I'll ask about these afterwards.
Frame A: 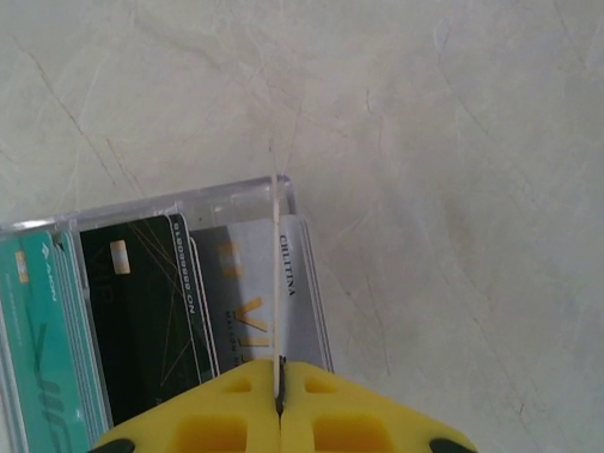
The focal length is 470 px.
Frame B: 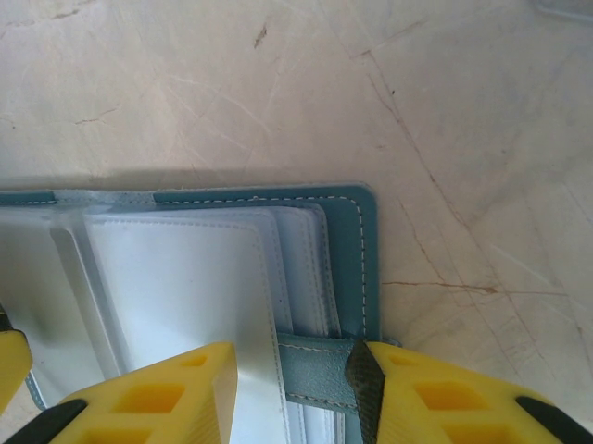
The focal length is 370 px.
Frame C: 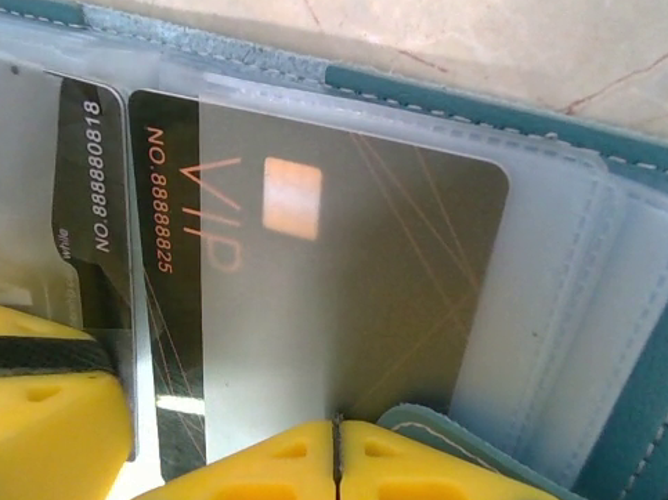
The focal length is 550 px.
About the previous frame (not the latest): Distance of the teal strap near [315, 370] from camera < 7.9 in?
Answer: yep
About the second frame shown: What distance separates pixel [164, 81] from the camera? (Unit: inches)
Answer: 3.6 in
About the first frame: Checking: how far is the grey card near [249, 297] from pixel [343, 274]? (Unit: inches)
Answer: 2.9 in
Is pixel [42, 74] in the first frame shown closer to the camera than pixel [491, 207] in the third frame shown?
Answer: nope
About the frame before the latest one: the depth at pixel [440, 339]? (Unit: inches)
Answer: 3.5 in
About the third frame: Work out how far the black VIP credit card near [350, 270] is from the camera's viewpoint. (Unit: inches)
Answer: 3.0 in
